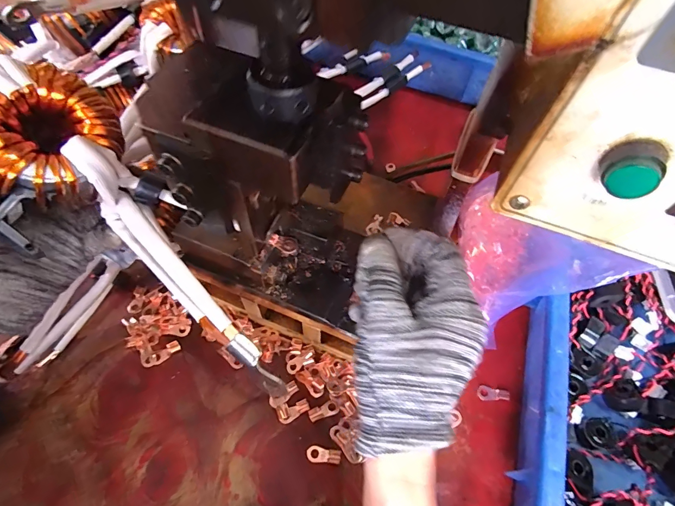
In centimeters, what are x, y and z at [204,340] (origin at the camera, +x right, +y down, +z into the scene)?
(-11.6, 7.7, 32.4)

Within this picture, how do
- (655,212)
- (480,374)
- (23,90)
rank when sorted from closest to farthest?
(655,212), (23,90), (480,374)

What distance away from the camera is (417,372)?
0.587 ft

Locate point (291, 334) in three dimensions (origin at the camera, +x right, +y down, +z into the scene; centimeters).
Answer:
(-4.0, 7.1, 32.3)

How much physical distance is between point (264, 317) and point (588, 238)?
0.814 feet

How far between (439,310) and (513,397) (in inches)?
7.16

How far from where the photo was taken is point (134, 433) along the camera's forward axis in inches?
11.17

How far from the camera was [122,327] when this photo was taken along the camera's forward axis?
33.0 centimetres

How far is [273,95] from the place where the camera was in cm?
15.0

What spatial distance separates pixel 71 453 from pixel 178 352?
0.322ft

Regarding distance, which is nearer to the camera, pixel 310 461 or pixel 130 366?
pixel 310 461

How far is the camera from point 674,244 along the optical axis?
5.84 inches

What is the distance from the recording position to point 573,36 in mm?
95

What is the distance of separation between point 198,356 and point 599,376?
13.60 inches

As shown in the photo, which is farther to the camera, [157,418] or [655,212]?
[157,418]

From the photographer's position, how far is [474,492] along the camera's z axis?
276 mm

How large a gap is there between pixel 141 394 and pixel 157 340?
46mm

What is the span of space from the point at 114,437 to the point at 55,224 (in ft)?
0.54

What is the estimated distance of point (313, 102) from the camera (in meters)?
0.16

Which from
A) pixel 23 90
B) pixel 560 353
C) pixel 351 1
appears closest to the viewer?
pixel 351 1

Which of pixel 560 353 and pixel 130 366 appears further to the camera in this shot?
pixel 130 366

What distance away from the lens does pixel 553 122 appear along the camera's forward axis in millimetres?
129

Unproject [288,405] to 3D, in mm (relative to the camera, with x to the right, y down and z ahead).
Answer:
(-40, 124, 299)
